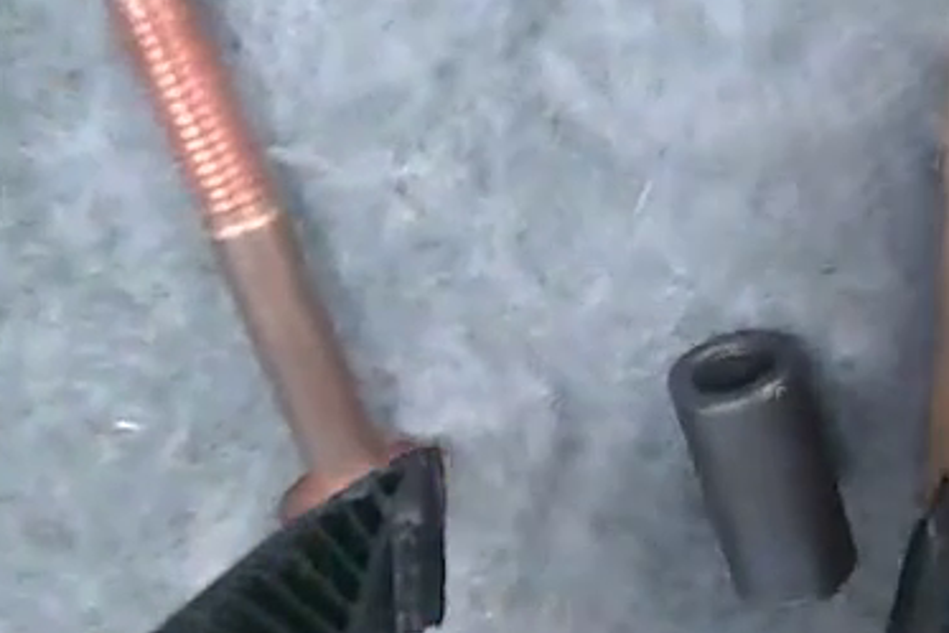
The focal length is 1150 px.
Q: Does the loose sleeve have a width larger than 9mm?
[a] No [b] Yes
A: [b] Yes
Q: Report the depth value at the loose sleeve.
[a] 97mm [b] 153mm
A: [b] 153mm
Q: Compute the real length of the loose sleeve.
[a] 38mm [b] 55mm
A: [a] 38mm
